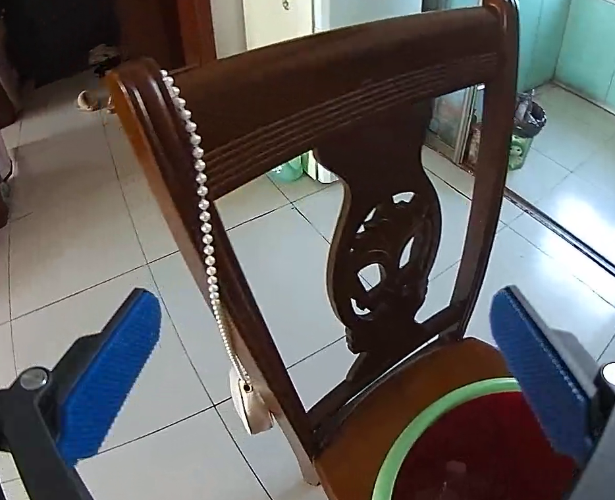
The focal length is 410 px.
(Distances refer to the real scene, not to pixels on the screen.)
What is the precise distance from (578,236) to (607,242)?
0.470 feet

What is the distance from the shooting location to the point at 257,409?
1.493 ft

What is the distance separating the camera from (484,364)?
614mm

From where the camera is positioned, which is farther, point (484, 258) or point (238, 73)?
point (484, 258)

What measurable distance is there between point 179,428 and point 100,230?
88.0 cm

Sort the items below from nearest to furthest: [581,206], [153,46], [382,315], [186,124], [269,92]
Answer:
[186,124] → [269,92] → [382,315] → [581,206] → [153,46]

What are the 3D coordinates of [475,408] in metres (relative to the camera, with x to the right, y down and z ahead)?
(0.161, 0.165, 0.359)

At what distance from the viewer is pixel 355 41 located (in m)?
0.279

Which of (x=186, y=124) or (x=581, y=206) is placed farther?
(x=581, y=206)

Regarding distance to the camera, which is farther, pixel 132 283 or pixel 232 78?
pixel 132 283

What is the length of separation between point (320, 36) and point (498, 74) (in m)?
0.237

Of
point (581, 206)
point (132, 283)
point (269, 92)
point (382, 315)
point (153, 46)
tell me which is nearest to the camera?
point (269, 92)

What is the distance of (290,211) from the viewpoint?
4.996 ft

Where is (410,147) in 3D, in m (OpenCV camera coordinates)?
(0.098, -0.096, 0.368)

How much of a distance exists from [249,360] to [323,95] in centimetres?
22.8

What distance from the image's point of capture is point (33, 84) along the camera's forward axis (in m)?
2.609

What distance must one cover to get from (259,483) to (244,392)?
0.582m

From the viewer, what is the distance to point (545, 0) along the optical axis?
1670 mm

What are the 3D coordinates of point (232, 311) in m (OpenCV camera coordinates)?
(-0.056, 0.047, 0.299)

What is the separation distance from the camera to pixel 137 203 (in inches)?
62.17

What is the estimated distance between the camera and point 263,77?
244 mm

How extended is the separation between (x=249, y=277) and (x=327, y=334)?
0.332 metres

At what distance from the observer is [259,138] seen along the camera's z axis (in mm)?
264
